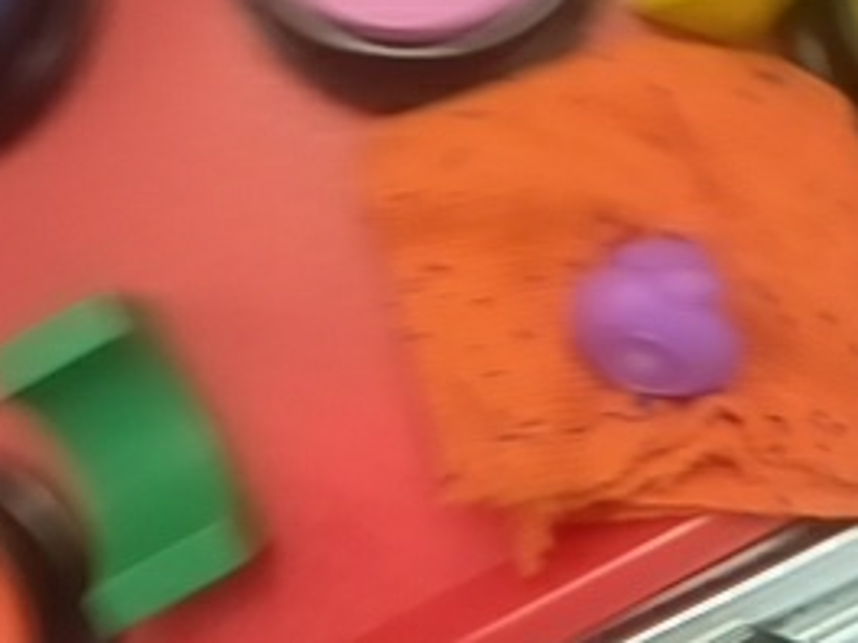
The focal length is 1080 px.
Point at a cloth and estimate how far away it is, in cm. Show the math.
Position in the image: (495, 215)
Endpoints: (607, 47), (671, 510)
Size in pixels = √((671 - 607)² + (510 - 47)²) = 467 px
True size ≈ 9.4 cm
Depth = focal length × true size / size in pixels = 1080 × 9.4 / 467 = 21.7 cm
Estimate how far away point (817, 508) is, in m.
0.217
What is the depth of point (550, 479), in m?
0.210
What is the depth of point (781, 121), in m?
0.210
